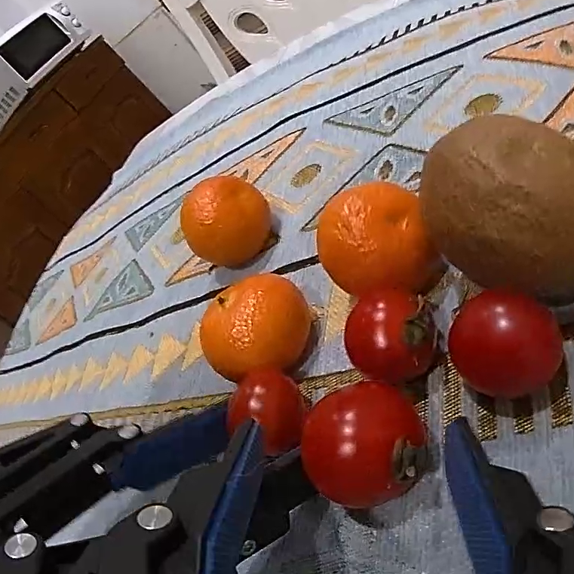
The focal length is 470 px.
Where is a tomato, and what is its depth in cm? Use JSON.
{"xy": [363, 434], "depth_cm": 10.7}
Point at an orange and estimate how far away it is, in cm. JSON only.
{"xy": [258, 325], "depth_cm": 15.6}
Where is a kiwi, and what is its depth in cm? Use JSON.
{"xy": [518, 206], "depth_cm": 10.4}
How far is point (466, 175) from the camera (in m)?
0.11
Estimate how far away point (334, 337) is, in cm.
16.9
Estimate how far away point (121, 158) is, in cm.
144.6
